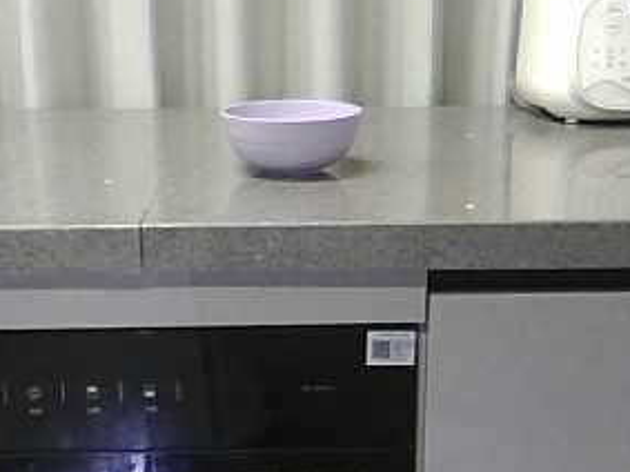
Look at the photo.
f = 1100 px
distance camera the spot at pixel (203, 259)
[1] 43.2 centimeters
[2] 84.9 centimeters
[3] 60.6 centimeters
[4] 30.8 centimeters
2
Given the spot at pixel (10, 433) and the spot at pixel (268, 81), return the one closer to the camera.
[1] the spot at pixel (10, 433)
[2] the spot at pixel (268, 81)
1
Checking: how far is the spot at pixel (10, 433) from the spot at pixel (116, 252)?
[1] 18.6 centimeters
[2] 34.8 centimeters
1
Give the depth of the spot at pixel (323, 375) relative to the camera.
[1] 155.4 centimeters
[2] 89.3 centimeters
[3] 51.3 centimeters
[4] 29.5 centimeters
2
How far off is the spot at pixel (332, 210) from whoever took this picture?
[1] 89.1 centimeters
[2] 181.2 centimeters
1
